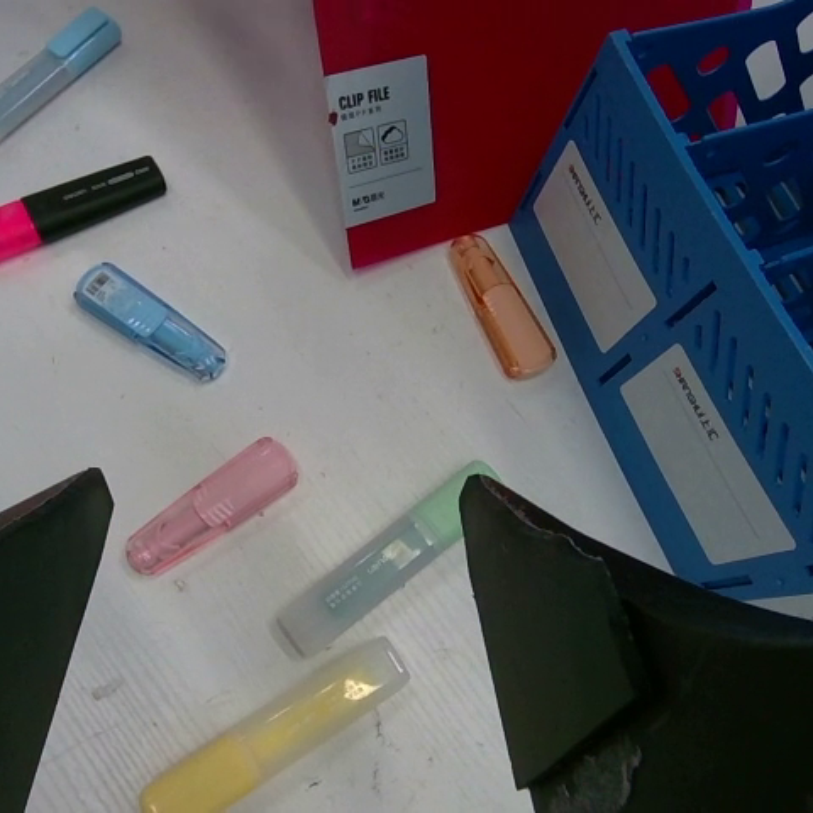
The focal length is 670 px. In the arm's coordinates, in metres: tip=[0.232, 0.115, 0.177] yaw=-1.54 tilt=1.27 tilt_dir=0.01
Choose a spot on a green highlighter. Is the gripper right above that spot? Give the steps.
Green highlighter: at (339, 600)
Where the gripper would land: (272, 586)
Error right in the image ≈ 0.030 m
Error up in the image ≈ -0.006 m
Image right, in the arm's axes = (cos(yaw), sin(yaw)) = (cos(-1.54), sin(-1.54)) = (0.031, -1.000)
Image up, in the arm's axes = (-sin(yaw), cos(yaw)) = (1.000, 0.031)
Move = error right × image right + error up × image up = 0.030 × (0.031, -1.000) + (-0.006) × (1.000, 0.031) = (-0.005, -0.030) m
Target = tip + move = (0.232, 0.115) + (-0.005, -0.030) = (0.227, 0.085) m
Length of the move = √((-0.005)² + (-0.030)²) = 0.030 m
Lined up (within 0.02 m)? 0.030 ≥ 0.02, so no
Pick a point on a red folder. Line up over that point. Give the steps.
Red folder: at (508, 63)
Where the gripper would land: (272, 586)
Error right in the image ≈ 0.108 m
Error up in the image ≈ 0.241 m
Image right, in the arm's axes = (cos(yaw), sin(yaw)) = (cos(-1.54), sin(-1.54)) = (0.031, -1.000)
Image up, in the arm's axes = (-sin(yaw), cos(yaw)) = (1.000, 0.031)
Move = error right × image right + error up × image up = 0.108 × (0.031, -1.000) + 0.241 × (1.000, 0.031) = (0.244, -0.101) m
Target = tip + move = (0.232, 0.115) + (0.244, -0.101) = (0.476, 0.014) m
Length of the move = √(0.244² + (-0.101)²) = 0.264 m
Lined up before moving (within 0.02 m)? 0.264 ≥ 0.02, so no
